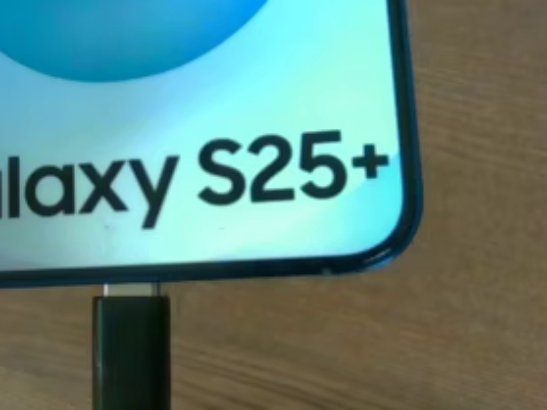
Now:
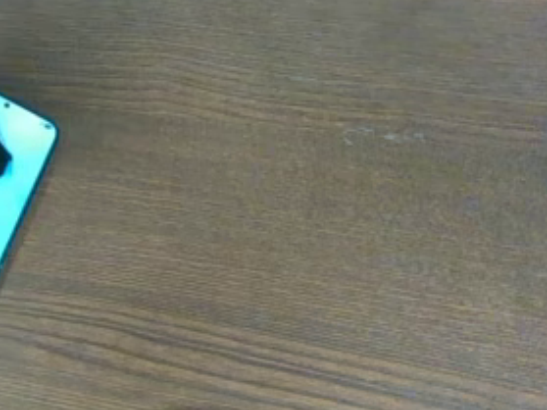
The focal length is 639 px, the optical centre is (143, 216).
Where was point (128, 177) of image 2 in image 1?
hidden
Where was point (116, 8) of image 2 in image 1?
hidden
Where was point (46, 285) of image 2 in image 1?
[222, 336]
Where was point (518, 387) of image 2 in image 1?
out of view
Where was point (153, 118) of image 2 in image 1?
hidden
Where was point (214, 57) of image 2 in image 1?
[439, 83]
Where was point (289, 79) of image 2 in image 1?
[535, 116]
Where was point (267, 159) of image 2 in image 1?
[504, 214]
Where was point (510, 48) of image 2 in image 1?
out of view
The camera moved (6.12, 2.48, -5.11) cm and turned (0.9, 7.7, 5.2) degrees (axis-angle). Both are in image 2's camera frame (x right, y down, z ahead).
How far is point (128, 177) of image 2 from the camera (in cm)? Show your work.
In image 1: hidden, so can't triangulate
Depth ≈ 40.2 cm
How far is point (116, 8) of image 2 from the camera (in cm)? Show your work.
In image 1: hidden, so can't triangulate
Depth ≈ 44.5 cm
